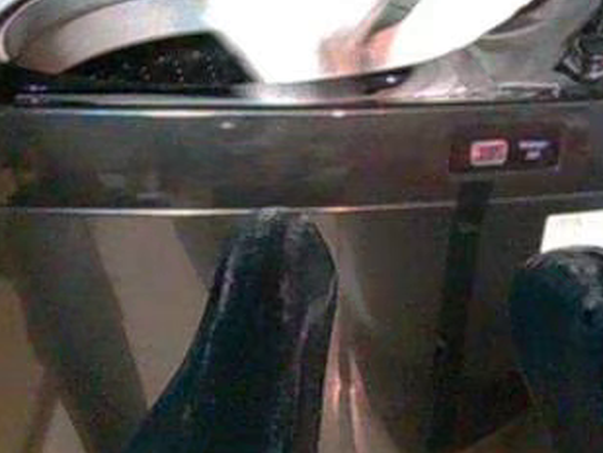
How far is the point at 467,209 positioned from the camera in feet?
1.20

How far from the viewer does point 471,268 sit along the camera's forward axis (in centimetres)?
38.2

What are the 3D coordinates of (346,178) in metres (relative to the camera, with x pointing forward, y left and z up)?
(0.359, -0.020, 0.022)

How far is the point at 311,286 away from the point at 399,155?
10.64 inches

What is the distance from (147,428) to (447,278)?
0.33 metres

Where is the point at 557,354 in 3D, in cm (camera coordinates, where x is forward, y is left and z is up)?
(8.7, -2.8, -1.4)

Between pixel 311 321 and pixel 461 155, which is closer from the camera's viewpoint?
pixel 311 321

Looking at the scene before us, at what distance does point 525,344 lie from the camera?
0.327 feet

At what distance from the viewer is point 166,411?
2.70 inches

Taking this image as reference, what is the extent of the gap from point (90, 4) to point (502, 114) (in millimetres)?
483

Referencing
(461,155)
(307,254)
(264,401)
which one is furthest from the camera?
(461,155)

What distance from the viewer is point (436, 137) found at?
349 mm

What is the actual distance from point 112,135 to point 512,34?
0.22 metres

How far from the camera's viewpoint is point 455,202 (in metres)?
0.36

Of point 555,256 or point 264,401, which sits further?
point 555,256

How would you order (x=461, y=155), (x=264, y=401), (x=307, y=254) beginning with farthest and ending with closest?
(x=461, y=155)
(x=307, y=254)
(x=264, y=401)

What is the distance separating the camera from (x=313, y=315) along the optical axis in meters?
0.08

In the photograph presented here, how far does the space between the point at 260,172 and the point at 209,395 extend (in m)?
0.30

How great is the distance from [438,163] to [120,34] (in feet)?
1.45

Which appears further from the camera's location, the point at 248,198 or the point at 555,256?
the point at 248,198

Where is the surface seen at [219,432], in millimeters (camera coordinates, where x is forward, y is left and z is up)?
(64, 6, -16)

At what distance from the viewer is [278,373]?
0.07m

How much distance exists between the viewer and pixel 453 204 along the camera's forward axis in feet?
1.19
